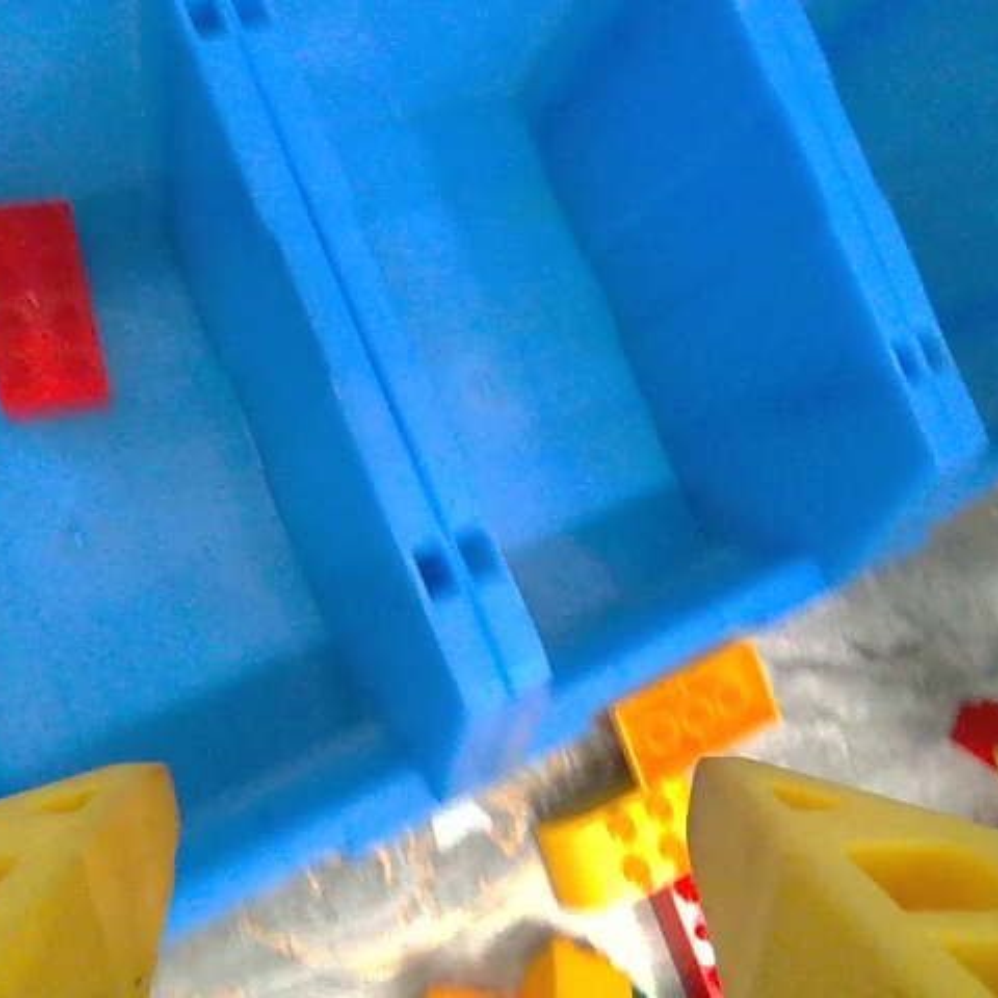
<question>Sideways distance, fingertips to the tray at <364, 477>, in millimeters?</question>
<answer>14 millimeters left</answer>
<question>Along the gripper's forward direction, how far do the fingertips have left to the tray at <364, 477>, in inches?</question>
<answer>about 3.8 inches</answer>
